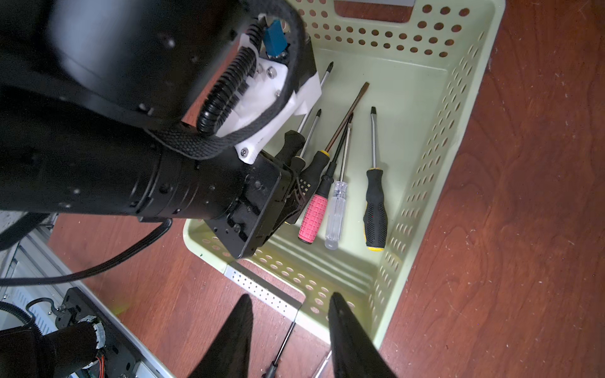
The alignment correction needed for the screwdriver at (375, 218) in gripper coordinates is 0.084 m right and 0.041 m down.
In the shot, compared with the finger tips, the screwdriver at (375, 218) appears higher.
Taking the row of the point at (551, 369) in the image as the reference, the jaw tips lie above it.
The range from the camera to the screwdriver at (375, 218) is 0.225 m.
